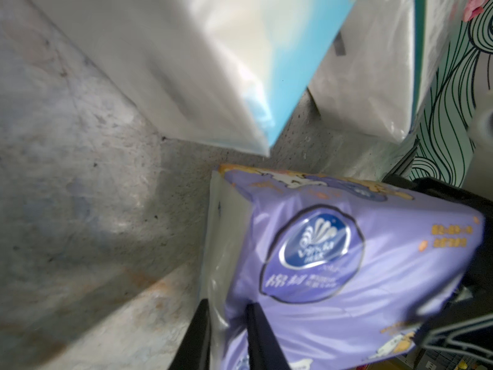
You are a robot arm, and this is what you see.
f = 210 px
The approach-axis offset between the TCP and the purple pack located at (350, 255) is 0.008 m.
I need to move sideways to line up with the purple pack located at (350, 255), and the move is 0.056 m right.
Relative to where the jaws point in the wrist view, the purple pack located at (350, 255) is 0.021 m up.
